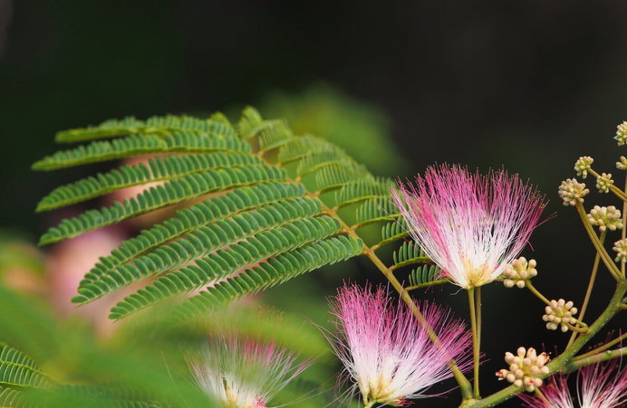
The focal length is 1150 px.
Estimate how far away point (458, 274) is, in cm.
34.8
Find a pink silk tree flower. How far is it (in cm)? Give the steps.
Position in the image: (469, 221)
Endpoints: (396, 204), (530, 233)
Span in pixels = √((530 - 396)² + (233 - 204)²) = 137 px
Actual span ≈ 4.2 cm
Depth = focal length × actual span / span in pixels = 1150 × 4.2 / 137 = 35.3 cm
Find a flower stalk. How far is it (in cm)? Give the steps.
Position in the image: (590, 285)
Endpoints: (567, 347), (606, 230)
Span in pixels = √((606 - 567)² + (347 - 230)²) = 123 px
Actual span ≈ 3.5 cm
Depth = focal length × actual span / span in pixels = 1150 × 3.5 / 123 = 32.7 cm
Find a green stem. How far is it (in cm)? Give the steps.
Position in the image: (409, 302)
Endpoints: (326, 206), (471, 398)
Span in pixels = √((471 - 326)² + (398 - 206)²) = 241 px
Actual span ≈ 7.1 cm
Depth = focal length × actual span / span in pixels = 1150 × 7.1 / 241 = 33.9 cm
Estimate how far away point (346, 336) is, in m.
0.35
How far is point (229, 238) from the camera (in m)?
0.38
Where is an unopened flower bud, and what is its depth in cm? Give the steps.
Position in the image: (525, 369)
Endpoints: (498, 377), (547, 361)
Span in pixels = √((547 - 498)² + (377 - 361)²) = 52 px
Actual span ≈ 1.4 cm
Depth = focal length × actual span / span in pixels = 1150 × 1.4 / 52 = 31.0 cm
